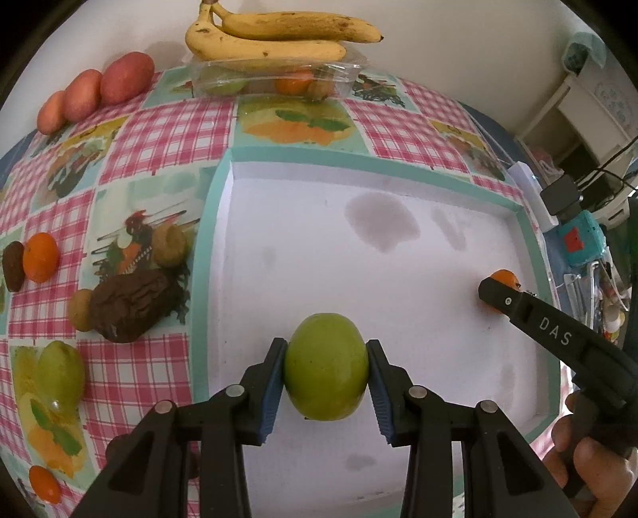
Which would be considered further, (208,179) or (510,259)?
(510,259)

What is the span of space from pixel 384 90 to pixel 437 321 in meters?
0.318

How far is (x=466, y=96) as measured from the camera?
1.071 ft

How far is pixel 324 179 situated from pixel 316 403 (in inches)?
5.64

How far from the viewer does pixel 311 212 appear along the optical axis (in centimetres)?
15.8

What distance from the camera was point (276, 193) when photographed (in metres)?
0.156

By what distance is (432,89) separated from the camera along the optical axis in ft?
1.025

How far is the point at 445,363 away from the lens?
146 millimetres

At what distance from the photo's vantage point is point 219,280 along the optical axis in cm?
13.0

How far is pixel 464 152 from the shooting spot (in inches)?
9.41

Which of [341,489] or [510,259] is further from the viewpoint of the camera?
[510,259]

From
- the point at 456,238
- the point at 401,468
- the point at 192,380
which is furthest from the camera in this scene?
the point at 456,238

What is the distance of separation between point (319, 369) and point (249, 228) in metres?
0.096

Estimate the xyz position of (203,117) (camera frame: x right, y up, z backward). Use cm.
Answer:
(-11.1, 15.2, -17.1)

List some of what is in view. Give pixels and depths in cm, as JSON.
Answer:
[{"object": "white tray", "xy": [207, 247], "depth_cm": 11.6}]

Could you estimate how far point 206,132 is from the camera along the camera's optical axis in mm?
162

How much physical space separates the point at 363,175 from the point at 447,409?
0.156 metres

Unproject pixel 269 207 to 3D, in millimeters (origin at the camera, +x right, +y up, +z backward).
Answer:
(-35, 48, -152)
